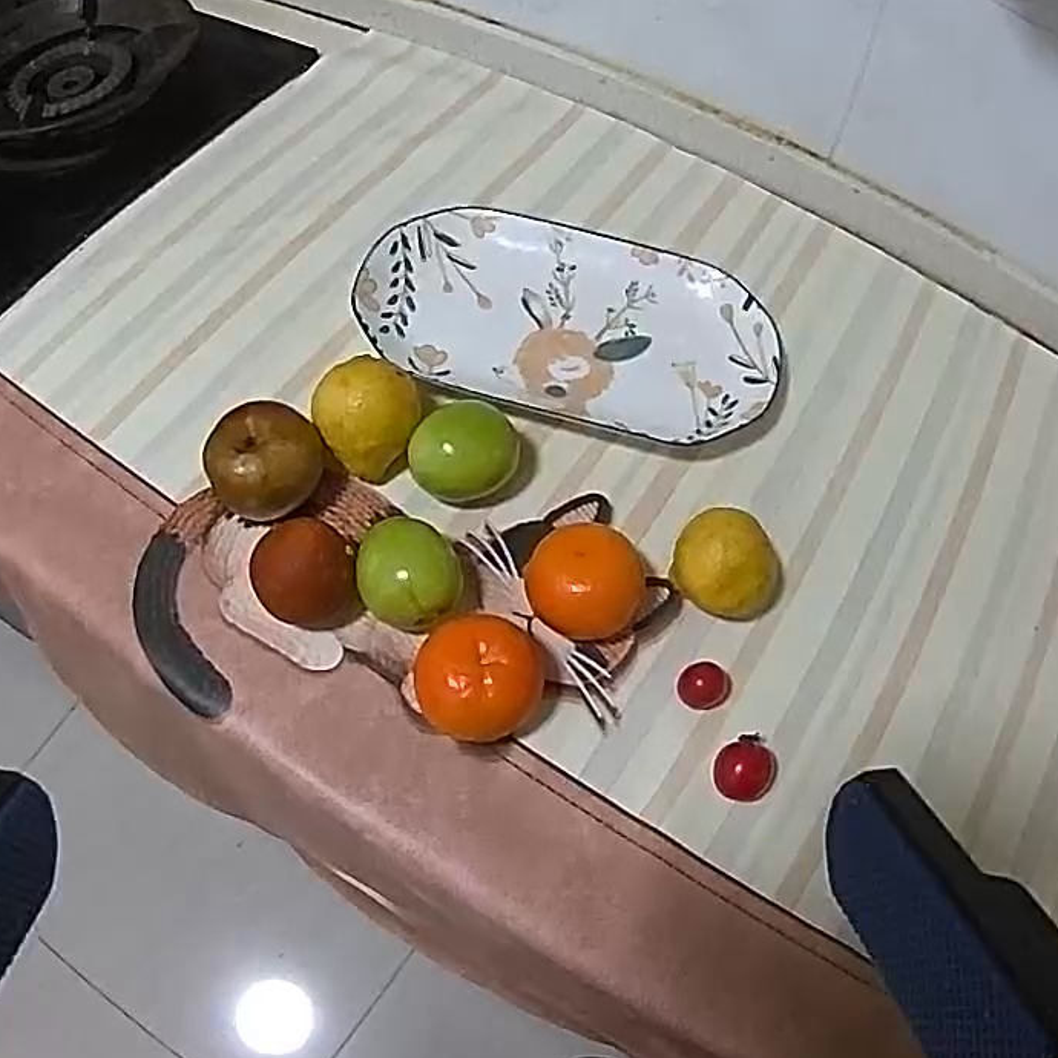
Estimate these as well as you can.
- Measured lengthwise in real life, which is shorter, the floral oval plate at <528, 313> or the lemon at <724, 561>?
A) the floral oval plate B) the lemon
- B)
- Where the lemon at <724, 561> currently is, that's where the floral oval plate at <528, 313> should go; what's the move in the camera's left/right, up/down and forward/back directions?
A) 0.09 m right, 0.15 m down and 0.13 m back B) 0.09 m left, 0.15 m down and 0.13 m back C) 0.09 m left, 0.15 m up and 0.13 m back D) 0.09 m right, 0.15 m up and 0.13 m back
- A)
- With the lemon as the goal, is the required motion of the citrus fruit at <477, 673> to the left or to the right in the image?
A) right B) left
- A)
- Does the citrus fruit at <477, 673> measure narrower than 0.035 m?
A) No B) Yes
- A)
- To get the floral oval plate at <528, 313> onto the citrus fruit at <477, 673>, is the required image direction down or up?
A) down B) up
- A)
